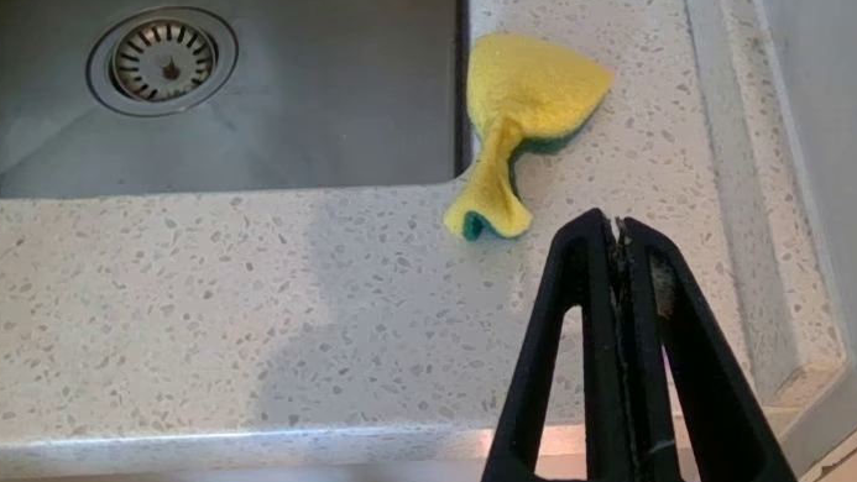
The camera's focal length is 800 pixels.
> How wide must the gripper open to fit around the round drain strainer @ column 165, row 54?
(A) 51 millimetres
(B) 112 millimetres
(B) 112 millimetres
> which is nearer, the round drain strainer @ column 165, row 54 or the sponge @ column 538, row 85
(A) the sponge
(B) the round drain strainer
(A) the sponge
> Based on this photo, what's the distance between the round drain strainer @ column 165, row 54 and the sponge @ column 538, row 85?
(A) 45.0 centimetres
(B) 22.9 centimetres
(A) 45.0 centimetres
